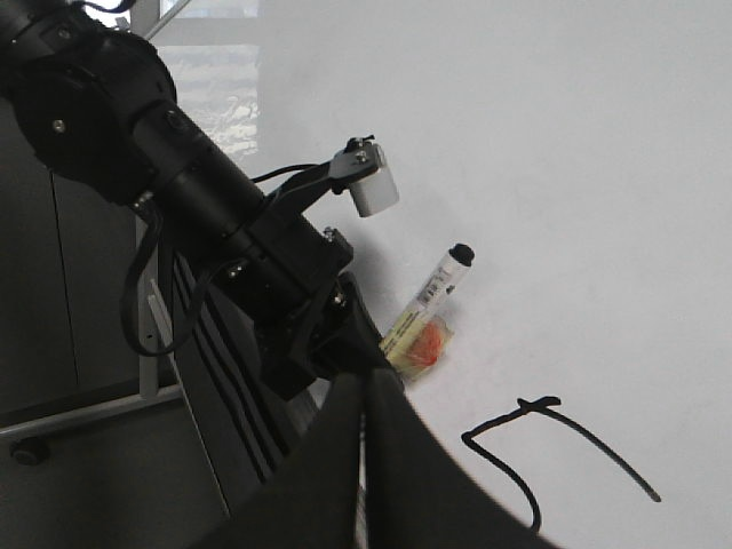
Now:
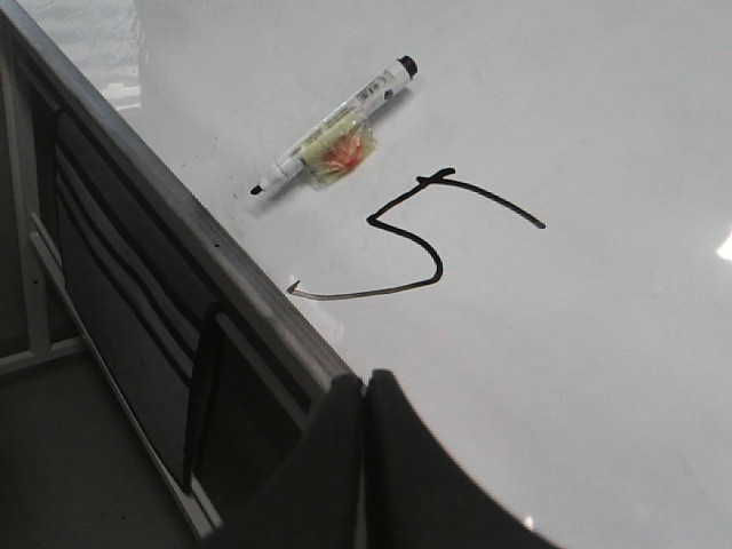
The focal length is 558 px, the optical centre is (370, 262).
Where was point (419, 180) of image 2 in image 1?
[520, 403]
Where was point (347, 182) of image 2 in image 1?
[440, 384]
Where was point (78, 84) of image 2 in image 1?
hidden
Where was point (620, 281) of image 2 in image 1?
out of view
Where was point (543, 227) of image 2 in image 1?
[658, 500]
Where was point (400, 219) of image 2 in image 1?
[497, 445]
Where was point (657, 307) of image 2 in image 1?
out of view
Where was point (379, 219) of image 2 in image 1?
[474, 438]
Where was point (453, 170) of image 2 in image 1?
[558, 401]
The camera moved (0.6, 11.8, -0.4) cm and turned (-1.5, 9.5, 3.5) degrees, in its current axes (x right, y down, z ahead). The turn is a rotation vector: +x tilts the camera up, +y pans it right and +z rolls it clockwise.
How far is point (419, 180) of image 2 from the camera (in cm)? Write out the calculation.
In image 1: (520, 403)
Lens distortion: small
With the camera's turn undone = (520, 403) rotated by (1.5, -9.5, -3.5) degrees = (431, 377)
Parallax in y = 377 - 180 = 197 px
Pixels from centre = 377 - 262 = 115 px
Depth = (focal length * move down - pixels from centre * move ahead) / parallax = (558 * 11.8 - 115 * (-0.4)) / 197 = (6584.4 - (-46)) / 197 = 6630.4 / 197 = 33.7 cm
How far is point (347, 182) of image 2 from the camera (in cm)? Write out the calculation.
In image 1: (440, 384)
Lens distortion: small
With the camera's turn undone = (440, 384) rotated by (1.5, -9.5, -3.5) degrees = (354, 366)
Parallax in y = 366 - 182 = 184 px
Pixels from centre = 366 - 262 = 104 px
Depth = (focal length * move down - pixels from centre * move ahead) / parallax = (558 * 11.8 - 104 * (-0.4)) / 184 = (6584.4 - (-41.6)) / 184 = 6626 / 184 = 36.0 cm
